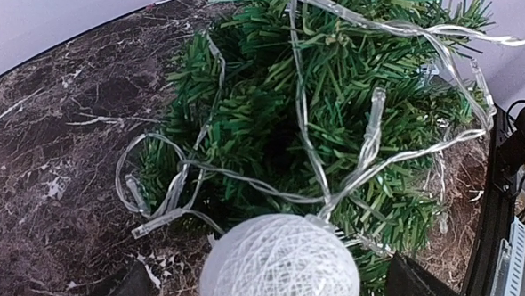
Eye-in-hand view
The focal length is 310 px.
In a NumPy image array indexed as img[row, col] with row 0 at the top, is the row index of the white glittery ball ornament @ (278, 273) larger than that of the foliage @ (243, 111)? yes
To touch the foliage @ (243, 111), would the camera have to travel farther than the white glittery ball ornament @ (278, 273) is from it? yes
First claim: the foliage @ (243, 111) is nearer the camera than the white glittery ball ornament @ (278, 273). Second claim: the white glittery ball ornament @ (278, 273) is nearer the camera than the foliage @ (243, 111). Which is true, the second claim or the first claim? the second claim
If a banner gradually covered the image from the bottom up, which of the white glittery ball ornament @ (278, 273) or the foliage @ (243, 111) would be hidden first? the white glittery ball ornament
